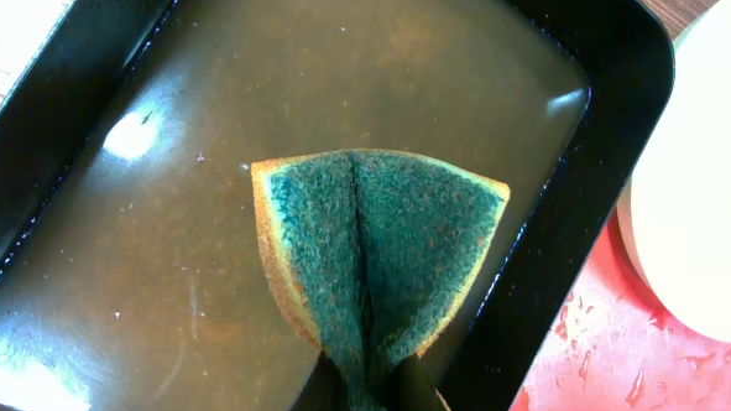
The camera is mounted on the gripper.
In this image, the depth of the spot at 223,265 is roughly 15.8 cm.
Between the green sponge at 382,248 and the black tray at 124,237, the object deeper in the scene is the black tray.
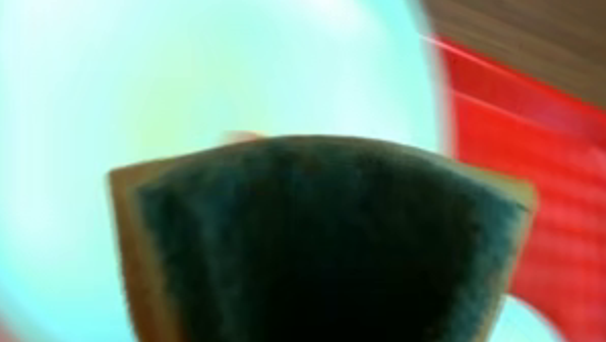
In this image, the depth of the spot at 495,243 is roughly 8.8 cm.
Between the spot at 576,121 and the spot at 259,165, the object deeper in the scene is the spot at 576,121.
